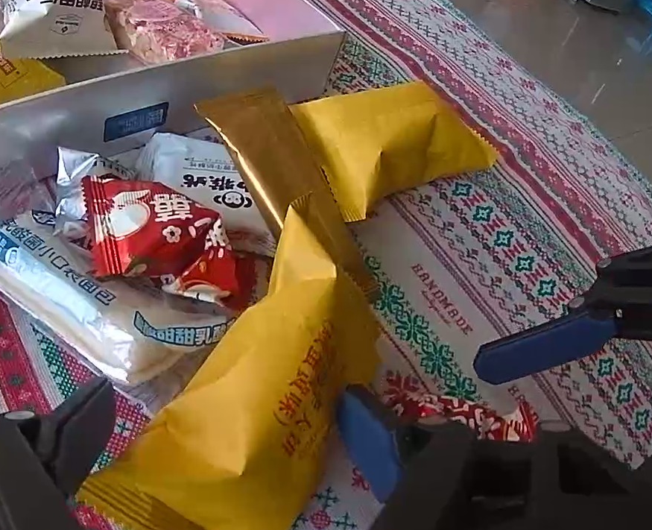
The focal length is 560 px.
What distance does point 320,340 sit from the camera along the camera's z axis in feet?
0.48

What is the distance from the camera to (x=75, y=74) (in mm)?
261

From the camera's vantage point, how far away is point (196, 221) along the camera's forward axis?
0.18 m

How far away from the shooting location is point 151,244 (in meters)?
0.17

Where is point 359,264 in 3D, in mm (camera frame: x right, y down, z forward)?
(14, 0, 226)

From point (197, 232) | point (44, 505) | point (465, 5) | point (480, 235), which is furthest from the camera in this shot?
point (465, 5)

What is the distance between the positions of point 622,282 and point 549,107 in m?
0.28

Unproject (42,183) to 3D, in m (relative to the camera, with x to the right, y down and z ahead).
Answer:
(-0.121, -0.036, 0.214)

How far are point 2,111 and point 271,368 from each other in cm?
13.9

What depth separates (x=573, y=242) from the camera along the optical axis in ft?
1.04

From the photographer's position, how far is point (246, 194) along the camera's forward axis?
0.723 ft

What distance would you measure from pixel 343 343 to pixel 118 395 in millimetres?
80

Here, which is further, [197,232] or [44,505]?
[197,232]

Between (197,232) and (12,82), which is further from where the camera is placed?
(12,82)

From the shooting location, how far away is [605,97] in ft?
5.11

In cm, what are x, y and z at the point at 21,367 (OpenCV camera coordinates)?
(-10.4, 3.6, 16.9)

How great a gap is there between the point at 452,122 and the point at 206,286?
0.16m

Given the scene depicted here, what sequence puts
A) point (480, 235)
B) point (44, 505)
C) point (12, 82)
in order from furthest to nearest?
point (480, 235), point (12, 82), point (44, 505)

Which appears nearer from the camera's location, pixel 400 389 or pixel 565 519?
pixel 565 519

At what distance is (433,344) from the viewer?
0.23 meters

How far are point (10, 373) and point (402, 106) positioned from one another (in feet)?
0.67

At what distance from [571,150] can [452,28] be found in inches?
6.25

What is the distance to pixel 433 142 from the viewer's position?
266 millimetres
